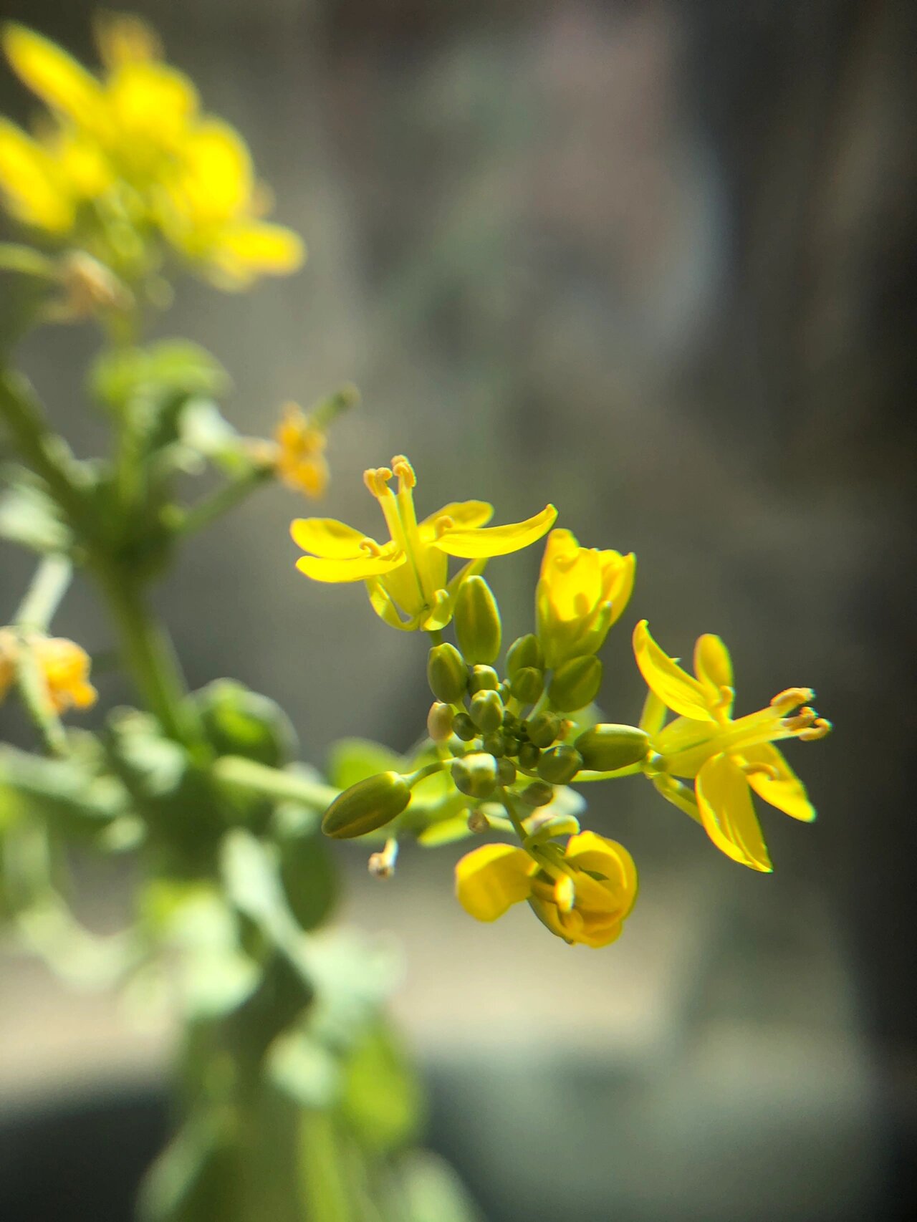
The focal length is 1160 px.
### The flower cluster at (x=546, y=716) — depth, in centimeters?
6.4

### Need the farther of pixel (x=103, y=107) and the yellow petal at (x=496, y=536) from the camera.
pixel (x=103, y=107)

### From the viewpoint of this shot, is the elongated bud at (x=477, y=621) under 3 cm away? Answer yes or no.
No.

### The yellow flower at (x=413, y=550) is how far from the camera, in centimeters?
6.6

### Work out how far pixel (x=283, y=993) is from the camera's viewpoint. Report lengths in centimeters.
8.9

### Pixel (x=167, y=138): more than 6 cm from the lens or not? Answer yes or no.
Yes.

